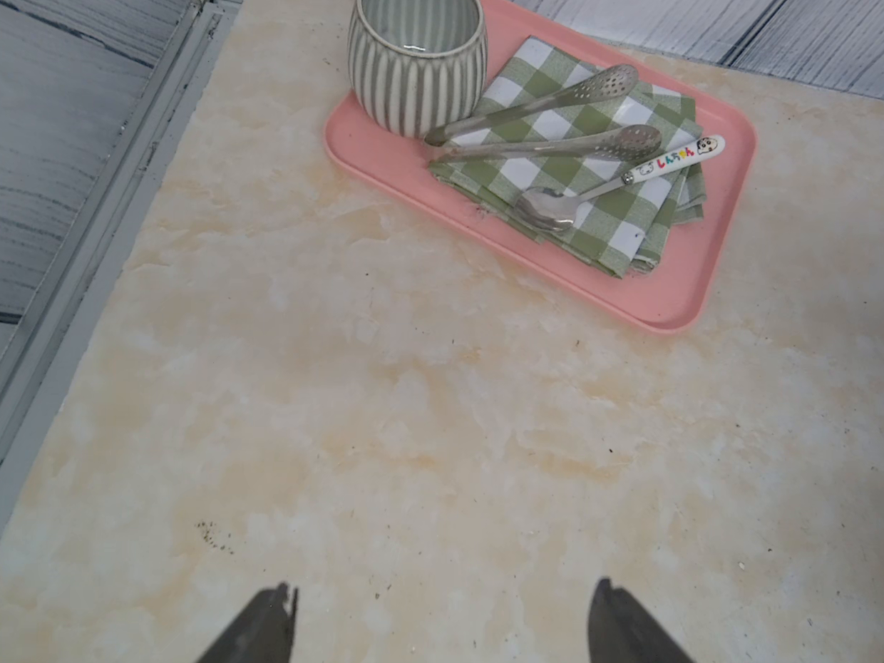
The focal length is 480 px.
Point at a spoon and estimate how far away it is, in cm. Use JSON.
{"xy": [609, 83], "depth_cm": 37.8}
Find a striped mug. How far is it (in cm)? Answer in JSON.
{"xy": [396, 55], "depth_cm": 31.4}
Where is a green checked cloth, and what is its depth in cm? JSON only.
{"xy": [619, 234], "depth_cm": 34.4}
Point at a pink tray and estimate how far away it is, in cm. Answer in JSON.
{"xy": [662, 299], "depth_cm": 34.3}
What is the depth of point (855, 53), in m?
0.441
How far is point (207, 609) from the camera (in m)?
0.261
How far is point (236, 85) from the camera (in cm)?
39.3
